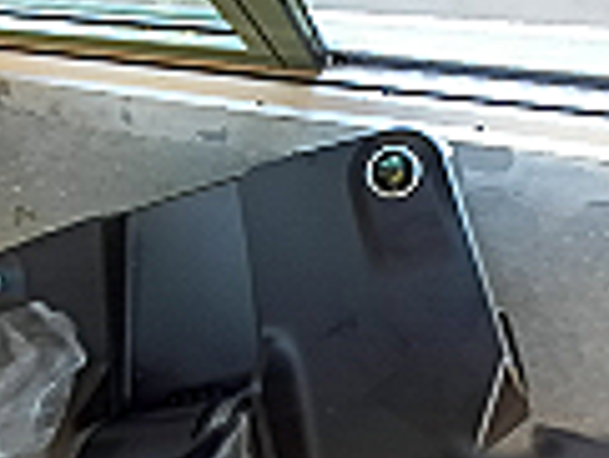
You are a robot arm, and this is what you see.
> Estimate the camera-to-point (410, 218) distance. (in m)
0.437 metres
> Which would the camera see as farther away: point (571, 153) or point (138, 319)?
point (571, 153)
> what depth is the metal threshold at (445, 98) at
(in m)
0.717 metres
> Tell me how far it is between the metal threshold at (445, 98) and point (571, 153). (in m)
0.205 metres
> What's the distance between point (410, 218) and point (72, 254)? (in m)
0.402 metres
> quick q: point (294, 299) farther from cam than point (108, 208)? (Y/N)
N
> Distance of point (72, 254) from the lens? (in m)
0.561 metres
